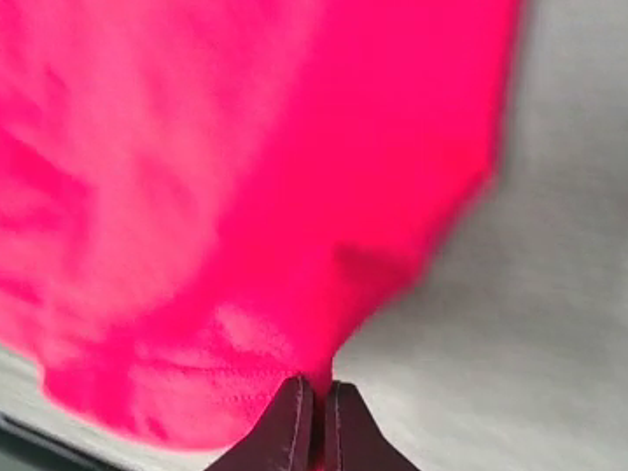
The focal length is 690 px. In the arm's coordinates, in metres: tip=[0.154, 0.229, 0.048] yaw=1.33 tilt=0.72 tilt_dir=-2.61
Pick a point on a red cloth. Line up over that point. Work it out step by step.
Red cloth: pixel (223, 105)
Where the gripper would land: (396, 338)
Error right in the picture ≈ -0.046 m
Error up in the picture ≈ 0.057 m
Picture right, in the arm's axes = (cos(yaw), sin(yaw)) = (cos(1.33), sin(1.33)) = (0.238, 0.971)
Picture up, in the arm's axes = (-sin(yaw), cos(yaw)) = (-0.971, 0.238)
Move = error right × picture right + error up × picture up = -0.046 × (0.238, 0.971) + 0.057 × (-0.971, 0.238) = (-0.066, -0.031) m
Target = tip + move = (0.154, 0.229) + (-0.066, -0.031) = (0.088, 0.198) m
Length of the move = √((-0.066)² + (-0.031)²) = 0.073 m
Already lined up (within 0.02 m)? 0.073 ≥ 0.02, so no
